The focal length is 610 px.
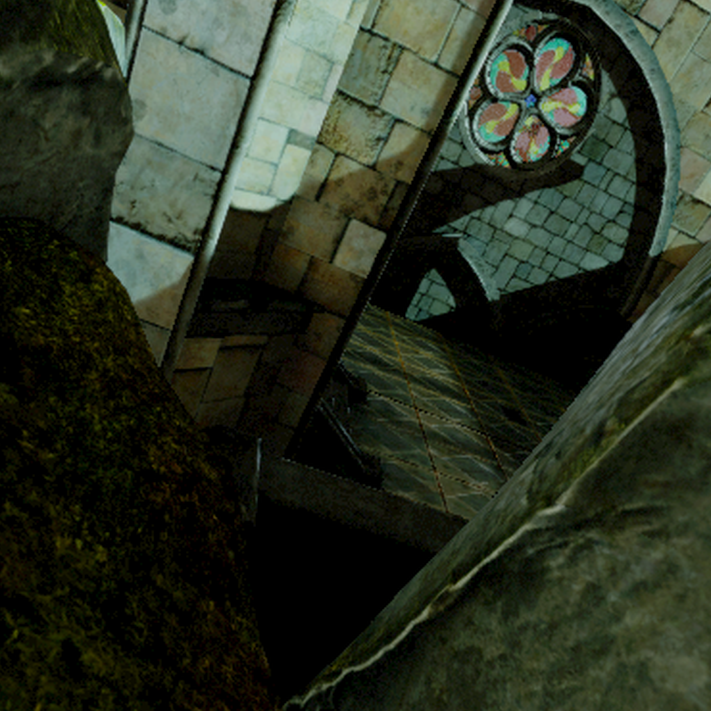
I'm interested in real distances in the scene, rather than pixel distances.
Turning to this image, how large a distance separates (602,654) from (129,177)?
151 inches

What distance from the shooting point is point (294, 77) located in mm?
4645

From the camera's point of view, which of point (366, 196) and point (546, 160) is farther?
point (546, 160)

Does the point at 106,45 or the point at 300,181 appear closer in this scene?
the point at 106,45

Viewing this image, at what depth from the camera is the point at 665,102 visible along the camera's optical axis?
531 inches

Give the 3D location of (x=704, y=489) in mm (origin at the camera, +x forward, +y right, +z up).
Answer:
(784, 444, -174)

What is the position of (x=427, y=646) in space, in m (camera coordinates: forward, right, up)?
(1.07, 0.13, -0.54)

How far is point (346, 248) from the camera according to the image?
5.47 metres

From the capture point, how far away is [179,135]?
3.85 m

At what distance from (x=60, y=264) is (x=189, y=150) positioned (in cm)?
280

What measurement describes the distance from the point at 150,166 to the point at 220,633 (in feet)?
11.4

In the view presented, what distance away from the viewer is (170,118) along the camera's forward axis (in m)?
3.81

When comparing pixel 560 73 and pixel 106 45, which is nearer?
pixel 106 45

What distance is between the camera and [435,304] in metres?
14.9

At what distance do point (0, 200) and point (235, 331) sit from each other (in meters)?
3.80

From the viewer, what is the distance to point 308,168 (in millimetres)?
5188

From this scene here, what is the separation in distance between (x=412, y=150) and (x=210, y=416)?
110 inches

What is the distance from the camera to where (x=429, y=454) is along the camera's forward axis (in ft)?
30.5

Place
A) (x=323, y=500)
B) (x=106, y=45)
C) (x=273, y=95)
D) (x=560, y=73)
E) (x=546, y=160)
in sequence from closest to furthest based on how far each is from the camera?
(x=106, y=45) < (x=273, y=95) < (x=323, y=500) < (x=546, y=160) < (x=560, y=73)

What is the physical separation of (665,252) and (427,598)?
15.6 m

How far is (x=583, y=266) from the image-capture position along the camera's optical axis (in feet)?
48.8

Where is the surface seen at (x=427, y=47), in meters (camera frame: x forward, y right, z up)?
(4.92, 0.51, 2.21)

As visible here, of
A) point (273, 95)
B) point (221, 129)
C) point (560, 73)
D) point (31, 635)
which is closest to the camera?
point (31, 635)
